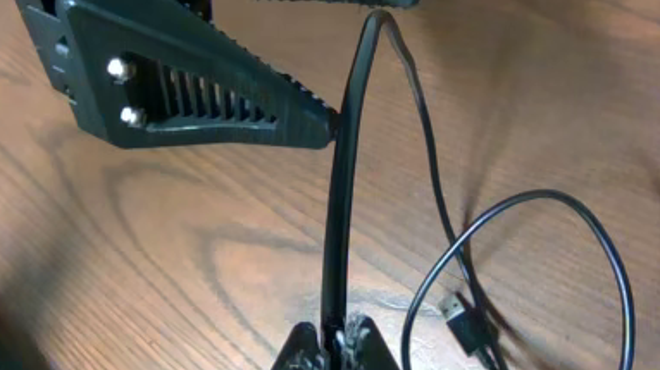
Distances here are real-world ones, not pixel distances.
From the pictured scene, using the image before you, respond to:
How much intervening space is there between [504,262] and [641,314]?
0.07m

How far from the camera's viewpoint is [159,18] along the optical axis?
146 mm

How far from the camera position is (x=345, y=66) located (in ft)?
1.25

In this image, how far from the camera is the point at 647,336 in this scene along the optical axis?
27.5 cm

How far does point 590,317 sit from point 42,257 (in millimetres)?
419

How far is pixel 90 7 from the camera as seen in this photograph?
0.14 meters

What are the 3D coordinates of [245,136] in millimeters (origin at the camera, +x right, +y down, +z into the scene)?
(-26, -15, 172)

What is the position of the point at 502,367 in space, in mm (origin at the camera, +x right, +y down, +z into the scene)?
(91, 97, 299)

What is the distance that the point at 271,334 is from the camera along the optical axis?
14.29 inches

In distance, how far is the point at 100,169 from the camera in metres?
0.46

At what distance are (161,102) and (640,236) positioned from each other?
243 millimetres

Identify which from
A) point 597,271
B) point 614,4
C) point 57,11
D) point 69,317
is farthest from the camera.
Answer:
point 69,317

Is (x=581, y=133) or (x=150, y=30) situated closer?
(x=150, y=30)

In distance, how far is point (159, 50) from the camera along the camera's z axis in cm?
14.7

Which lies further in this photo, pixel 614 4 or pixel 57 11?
pixel 614 4

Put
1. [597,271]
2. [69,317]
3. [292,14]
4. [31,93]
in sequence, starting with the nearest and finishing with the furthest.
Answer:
[597,271]
[292,14]
[69,317]
[31,93]

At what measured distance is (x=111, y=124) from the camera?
0.563ft

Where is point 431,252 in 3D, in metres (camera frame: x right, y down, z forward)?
(0.059, 0.039, 0.329)

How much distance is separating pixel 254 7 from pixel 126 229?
0.20 metres

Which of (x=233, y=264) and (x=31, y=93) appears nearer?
(x=233, y=264)

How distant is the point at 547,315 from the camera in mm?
296

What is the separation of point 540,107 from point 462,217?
0.08 m

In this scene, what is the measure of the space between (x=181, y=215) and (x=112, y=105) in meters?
0.26
